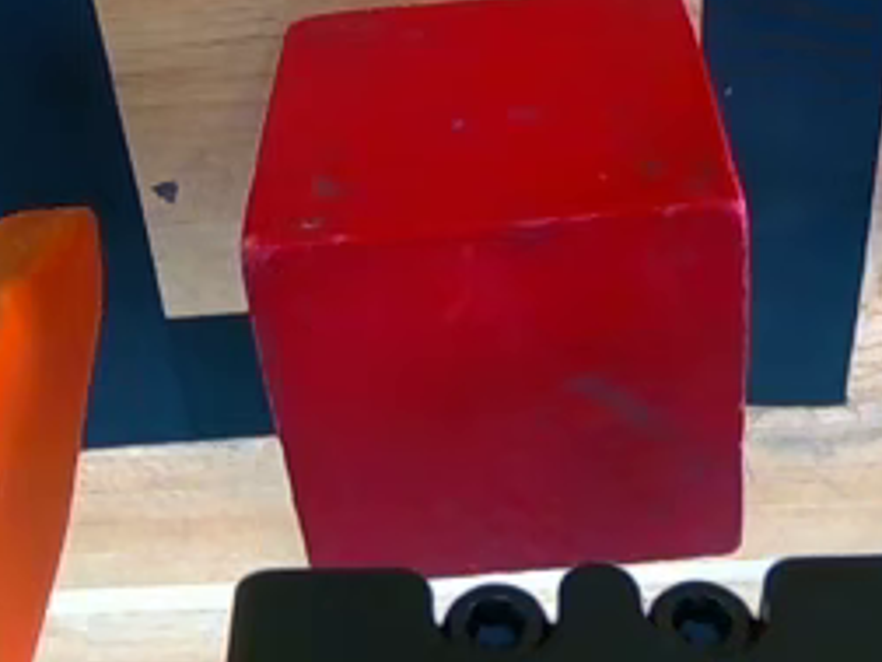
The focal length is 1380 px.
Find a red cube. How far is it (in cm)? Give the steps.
Pixel: (498, 246)
Edge pixels: (250, 302), (742, 265)
Apparent size = √((742 − 250)² + (302 − 265)²) = 493 px
True size ≈ 3.8 cm
Distance = focal length × true size ÷ apparent size = 1380 × 3.8 ÷ 493 = 10.6 cm
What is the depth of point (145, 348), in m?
0.166
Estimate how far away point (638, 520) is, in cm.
11.9
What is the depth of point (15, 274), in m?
0.116
